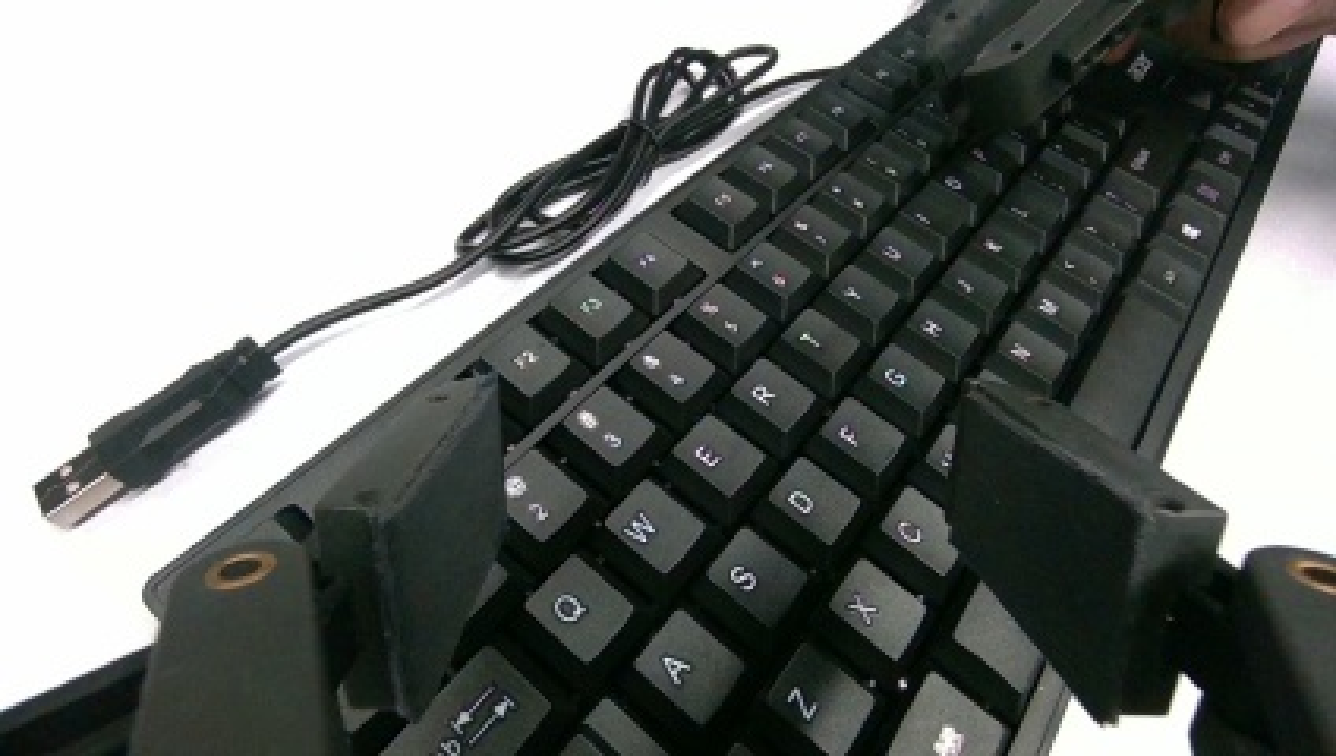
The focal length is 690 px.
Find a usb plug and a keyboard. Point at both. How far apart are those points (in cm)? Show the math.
Usb plug: pixel (146, 439), depth ≈ 12.9 cm
Keyboard: pixel (735, 606), depth ≈ 11.5 cm
Gap across the image ≈ 11.4 cm
Depth gap = 12.9 − 11.5 = 1.4 cm
Distance = √(gap across the image² + depth gap²) = √(11.4² + 1.4²) = 11.5 cm
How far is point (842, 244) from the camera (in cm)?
16.7
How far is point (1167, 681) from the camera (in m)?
0.067
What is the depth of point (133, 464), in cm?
12.8
